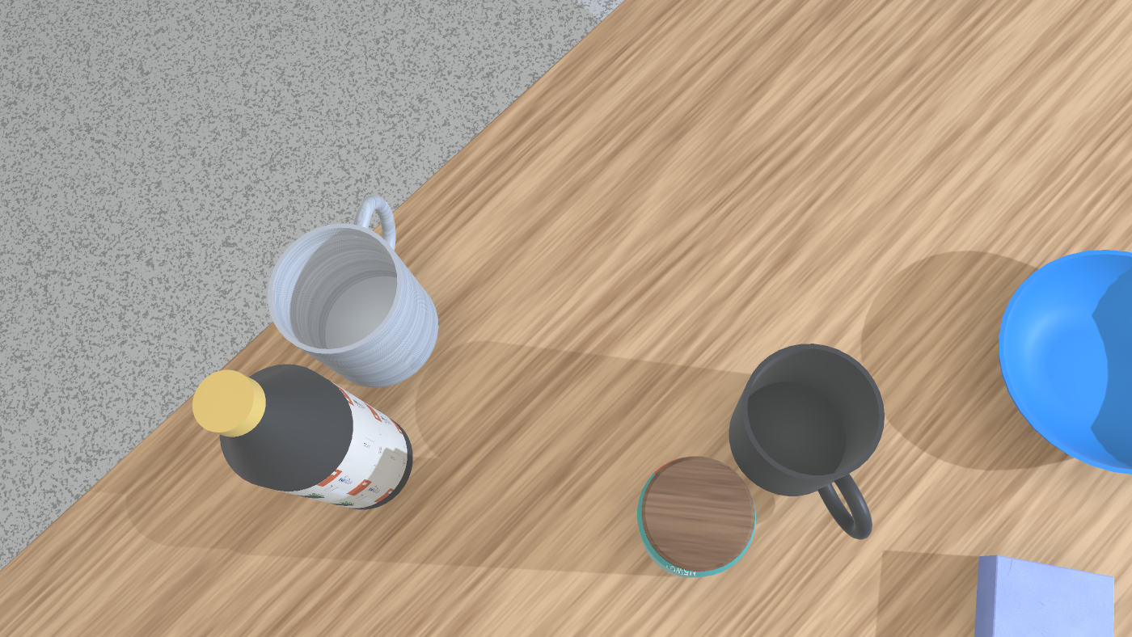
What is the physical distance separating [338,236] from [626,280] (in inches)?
8.06

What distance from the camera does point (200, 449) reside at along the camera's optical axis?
0.62 m

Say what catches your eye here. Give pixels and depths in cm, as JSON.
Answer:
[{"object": "mug", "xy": [352, 299], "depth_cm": 63.4}, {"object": "jar", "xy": [695, 516], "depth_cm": 43.6}]

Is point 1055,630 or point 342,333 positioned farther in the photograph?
point 342,333

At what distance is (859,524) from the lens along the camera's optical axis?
19.24 inches

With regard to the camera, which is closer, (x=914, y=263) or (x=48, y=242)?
(x=914, y=263)

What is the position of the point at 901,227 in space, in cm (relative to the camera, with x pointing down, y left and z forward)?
(-6.5, -24.1, 61.4)

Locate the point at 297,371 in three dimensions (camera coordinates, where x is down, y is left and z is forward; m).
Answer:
(0.029, 0.145, 0.461)

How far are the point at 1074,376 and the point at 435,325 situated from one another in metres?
0.44

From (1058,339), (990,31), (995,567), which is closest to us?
(995,567)

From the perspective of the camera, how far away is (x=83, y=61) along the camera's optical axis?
5.235ft

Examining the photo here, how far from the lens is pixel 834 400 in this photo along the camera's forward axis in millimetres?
571

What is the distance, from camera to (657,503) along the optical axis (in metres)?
0.44

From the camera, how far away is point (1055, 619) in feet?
1.65

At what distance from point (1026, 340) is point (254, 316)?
3.851 ft

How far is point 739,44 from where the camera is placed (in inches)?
26.41

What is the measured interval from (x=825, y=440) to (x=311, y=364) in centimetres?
36.8

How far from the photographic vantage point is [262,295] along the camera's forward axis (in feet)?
4.65
